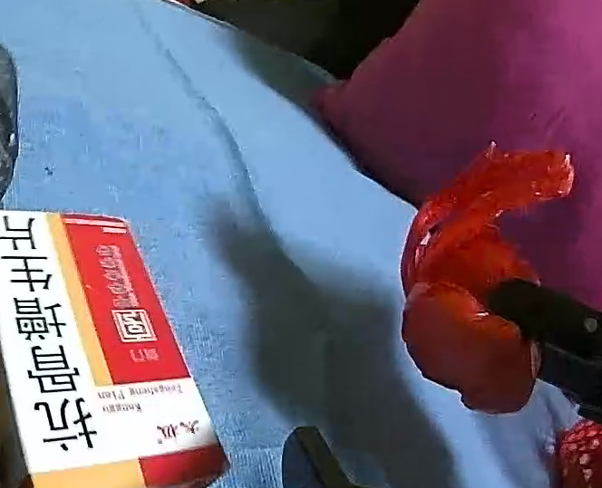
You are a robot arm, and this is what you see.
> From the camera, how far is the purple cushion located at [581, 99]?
Around 40.9 cm.
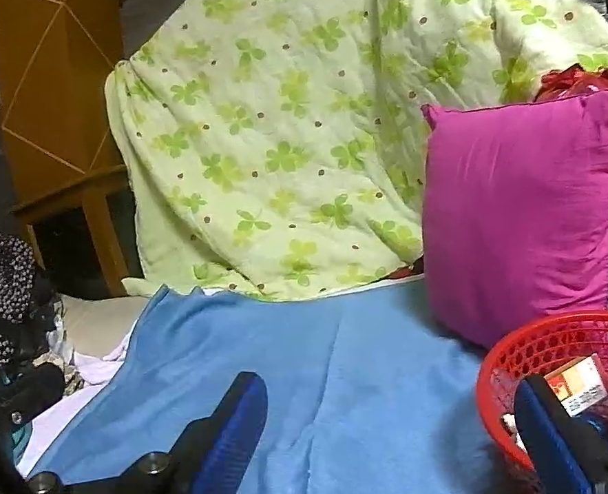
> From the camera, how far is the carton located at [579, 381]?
Around 33.5 cm.
